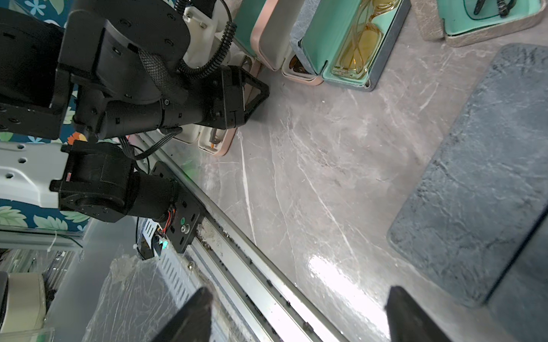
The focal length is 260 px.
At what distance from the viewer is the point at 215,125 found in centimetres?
30.7

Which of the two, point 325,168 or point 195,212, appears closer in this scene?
point 325,168

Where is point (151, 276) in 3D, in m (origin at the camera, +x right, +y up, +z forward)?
(-0.195, -0.156, 0.431)

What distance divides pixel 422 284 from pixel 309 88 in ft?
0.74

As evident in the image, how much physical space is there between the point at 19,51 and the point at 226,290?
0.922 feet

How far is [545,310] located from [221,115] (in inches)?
11.49

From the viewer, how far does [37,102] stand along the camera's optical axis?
0.20 m

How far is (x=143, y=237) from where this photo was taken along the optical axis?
470 millimetres

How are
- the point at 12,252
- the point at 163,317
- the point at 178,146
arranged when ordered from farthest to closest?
the point at 12,252 > the point at 178,146 > the point at 163,317

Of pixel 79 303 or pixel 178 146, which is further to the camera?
pixel 79 303

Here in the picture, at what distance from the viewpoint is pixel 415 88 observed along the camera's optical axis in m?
0.23

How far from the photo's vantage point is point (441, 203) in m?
0.17

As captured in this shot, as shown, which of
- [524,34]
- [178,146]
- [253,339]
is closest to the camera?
[524,34]

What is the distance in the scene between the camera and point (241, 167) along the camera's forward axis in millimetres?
363

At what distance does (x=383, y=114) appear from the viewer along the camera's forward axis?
24.5cm

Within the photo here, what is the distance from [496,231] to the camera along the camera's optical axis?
14.9 cm

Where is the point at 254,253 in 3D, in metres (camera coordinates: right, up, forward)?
(-0.021, -0.089, 0.307)

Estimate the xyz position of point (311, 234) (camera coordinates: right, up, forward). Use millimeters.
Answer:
(40, -60, 266)

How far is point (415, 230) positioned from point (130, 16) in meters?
0.24

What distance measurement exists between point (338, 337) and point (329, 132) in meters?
0.18

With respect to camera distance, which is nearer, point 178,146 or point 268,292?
point 268,292

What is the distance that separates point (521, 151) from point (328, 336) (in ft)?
0.65

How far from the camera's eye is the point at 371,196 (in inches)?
9.20
